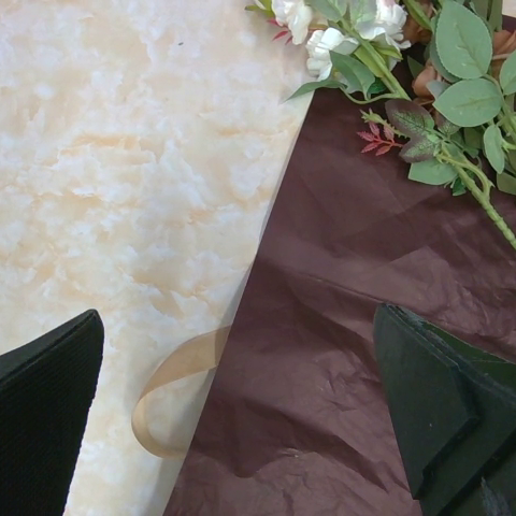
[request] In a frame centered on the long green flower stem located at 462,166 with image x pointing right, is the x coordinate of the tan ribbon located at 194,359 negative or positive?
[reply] negative
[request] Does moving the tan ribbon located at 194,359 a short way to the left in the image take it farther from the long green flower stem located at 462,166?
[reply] yes
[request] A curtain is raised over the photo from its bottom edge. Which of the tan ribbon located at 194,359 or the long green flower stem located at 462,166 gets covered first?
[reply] the tan ribbon
